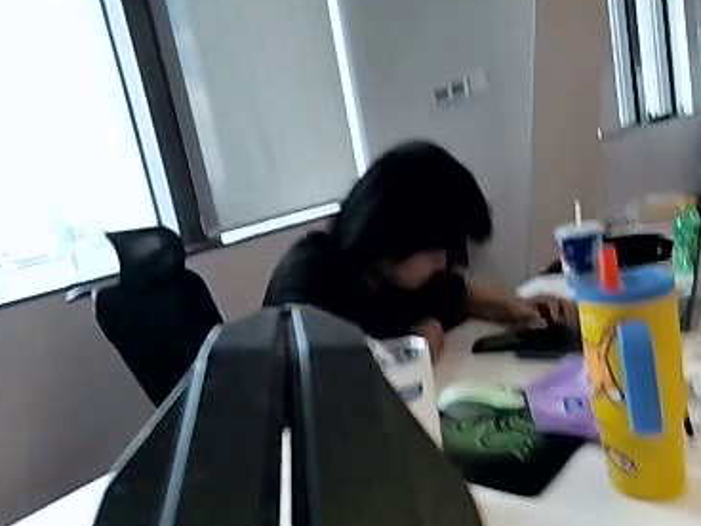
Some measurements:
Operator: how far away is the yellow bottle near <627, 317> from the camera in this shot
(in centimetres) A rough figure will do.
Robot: 52 centimetres
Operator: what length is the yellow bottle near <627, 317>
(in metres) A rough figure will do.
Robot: 0.22 metres
